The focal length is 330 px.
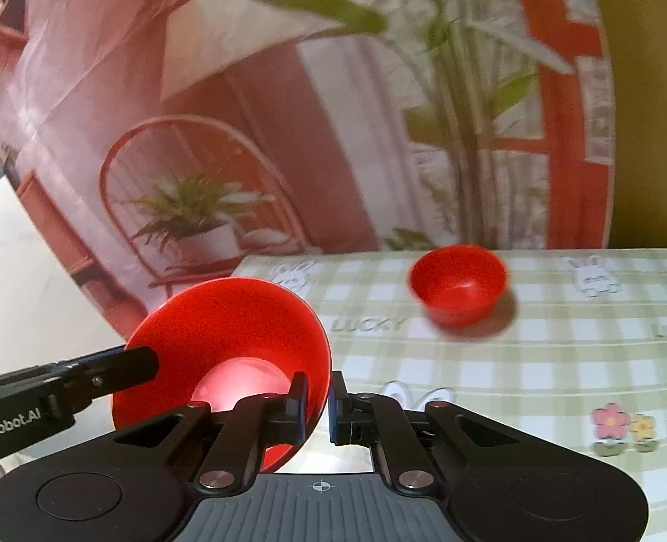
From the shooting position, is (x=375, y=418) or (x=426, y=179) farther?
(x=426, y=179)

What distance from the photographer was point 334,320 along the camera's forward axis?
1.495 feet

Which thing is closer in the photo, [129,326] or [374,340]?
[374,340]

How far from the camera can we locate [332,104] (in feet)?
1.398

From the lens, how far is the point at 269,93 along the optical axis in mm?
426

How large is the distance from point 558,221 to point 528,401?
304 mm

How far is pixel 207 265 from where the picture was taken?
0.729m

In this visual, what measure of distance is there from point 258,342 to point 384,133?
1.193 ft

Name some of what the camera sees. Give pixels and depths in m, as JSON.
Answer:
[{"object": "smaller red bowl", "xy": [459, 284], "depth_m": 0.423}]

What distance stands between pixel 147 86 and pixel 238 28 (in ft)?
0.604

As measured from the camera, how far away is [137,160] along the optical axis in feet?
1.738

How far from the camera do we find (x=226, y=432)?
0.069 metres

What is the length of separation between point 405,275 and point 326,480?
0.447 m

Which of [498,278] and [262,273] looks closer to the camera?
[498,278]

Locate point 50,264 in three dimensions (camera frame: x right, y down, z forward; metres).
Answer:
(-0.932, -0.045, 0.833)

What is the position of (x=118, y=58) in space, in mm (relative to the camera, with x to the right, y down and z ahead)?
(-340, -358, 386)

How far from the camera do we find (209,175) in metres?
0.547

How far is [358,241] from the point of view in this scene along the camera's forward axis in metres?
0.608
